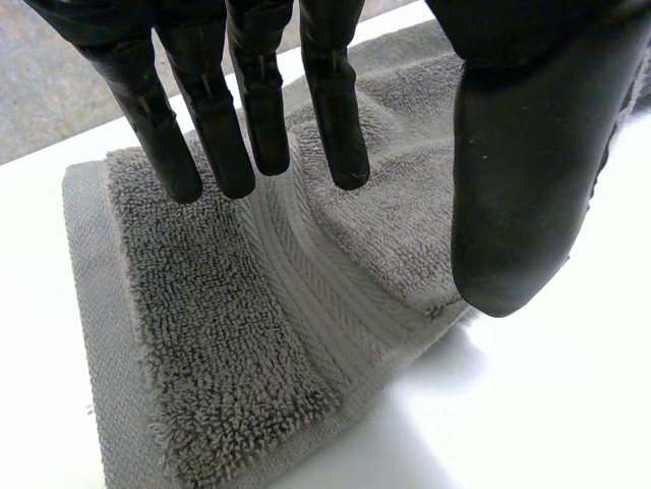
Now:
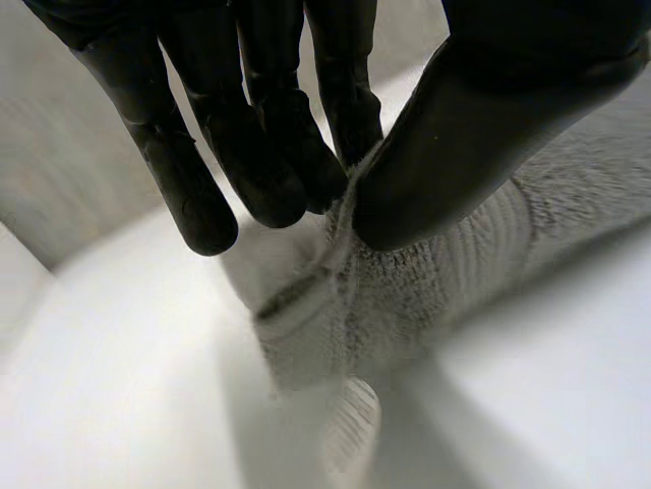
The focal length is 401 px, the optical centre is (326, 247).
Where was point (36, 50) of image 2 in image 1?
out of view
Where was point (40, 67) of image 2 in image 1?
out of view
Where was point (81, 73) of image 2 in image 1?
out of view
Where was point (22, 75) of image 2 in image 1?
out of view
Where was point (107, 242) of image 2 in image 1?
out of view
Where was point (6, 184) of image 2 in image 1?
out of view
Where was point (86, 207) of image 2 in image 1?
out of view
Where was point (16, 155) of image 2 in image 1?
out of view
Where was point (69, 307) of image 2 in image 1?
out of view
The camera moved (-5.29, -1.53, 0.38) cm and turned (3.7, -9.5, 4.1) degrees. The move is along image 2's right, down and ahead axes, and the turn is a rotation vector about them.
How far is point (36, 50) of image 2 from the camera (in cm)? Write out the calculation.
Match in image 1: out of view, so can't triangulate
Estimated depth ≈ 53.3 cm
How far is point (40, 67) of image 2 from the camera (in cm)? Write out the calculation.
Match in image 1: out of view, so can't triangulate
Estimated depth ≈ 54.1 cm
